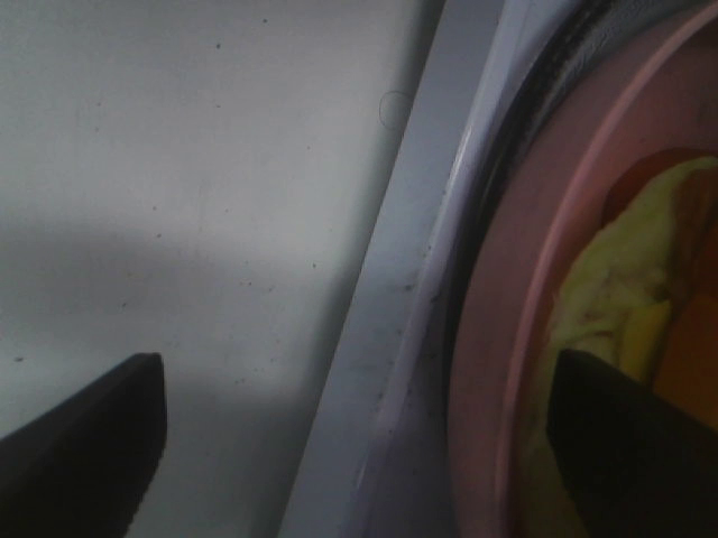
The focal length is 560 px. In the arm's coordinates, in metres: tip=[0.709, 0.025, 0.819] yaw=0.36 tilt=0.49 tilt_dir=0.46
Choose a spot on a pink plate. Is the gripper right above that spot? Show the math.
Pink plate: at (649, 101)
Spot straight below the gripper: (253, 286)
Gap right in the picture ≈ 0.102 m
Gap up in the picture ≈ 0.058 m
Picture right, in the arm's axes = (cos(yaw), sin(yaw)) = (cos(0.36), sin(0.36)) = (0.936, 0.352)
Picture up, in the arm's axes = (-sin(yaw), cos(yaw)) = (-0.352, 0.936)
Move = gap right × picture right + gap up × picture up = 0.102 × (0.936, 0.352) + 0.058 × (-0.352, 0.936) = (0.075, 0.090) m
Target = tip + move = (0.709, 0.025) + (0.075, 0.090) = (0.784, 0.115) m
Distance to move = √(0.075² + 0.090²) = 0.117 m
Lined up (within 0.02 m)? 0.117 ≥ 0.02, so no
